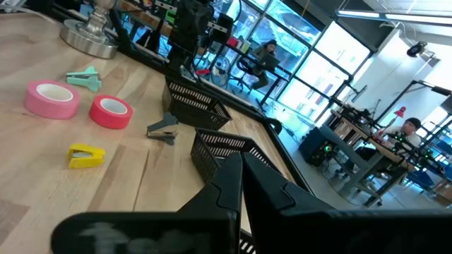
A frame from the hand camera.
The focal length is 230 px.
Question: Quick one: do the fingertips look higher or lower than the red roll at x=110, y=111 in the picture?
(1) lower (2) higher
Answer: 1

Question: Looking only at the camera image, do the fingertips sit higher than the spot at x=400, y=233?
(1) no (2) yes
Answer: 2

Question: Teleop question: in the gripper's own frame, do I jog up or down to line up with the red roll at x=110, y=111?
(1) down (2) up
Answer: 1

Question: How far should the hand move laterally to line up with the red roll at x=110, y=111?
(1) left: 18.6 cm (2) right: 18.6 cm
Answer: 1

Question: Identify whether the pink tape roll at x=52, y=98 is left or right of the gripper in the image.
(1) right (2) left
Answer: 2

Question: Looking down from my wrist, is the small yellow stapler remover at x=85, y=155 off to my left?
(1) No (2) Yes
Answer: 2

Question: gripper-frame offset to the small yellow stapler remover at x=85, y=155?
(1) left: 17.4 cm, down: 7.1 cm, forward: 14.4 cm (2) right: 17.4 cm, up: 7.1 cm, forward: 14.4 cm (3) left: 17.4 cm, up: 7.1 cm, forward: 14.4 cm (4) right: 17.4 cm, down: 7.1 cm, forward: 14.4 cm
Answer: 1

